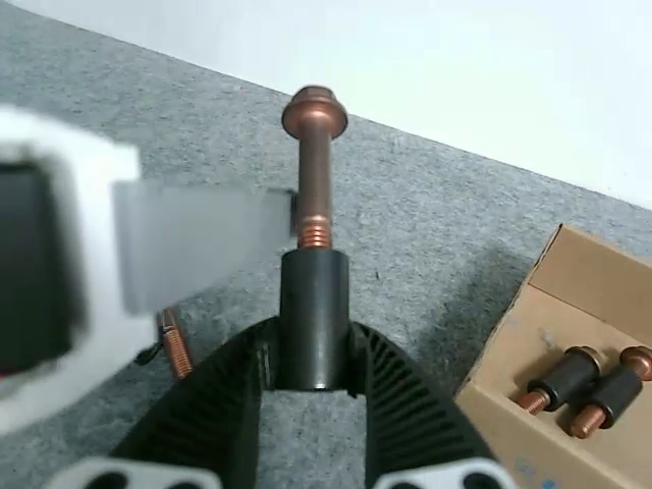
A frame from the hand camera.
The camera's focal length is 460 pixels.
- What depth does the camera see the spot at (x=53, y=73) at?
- 17.1 inches
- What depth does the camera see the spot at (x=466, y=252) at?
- 12.8 inches
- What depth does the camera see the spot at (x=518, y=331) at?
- 10.8 inches
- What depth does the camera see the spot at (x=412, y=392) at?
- 3.8 inches
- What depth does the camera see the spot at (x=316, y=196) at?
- 5.2 inches
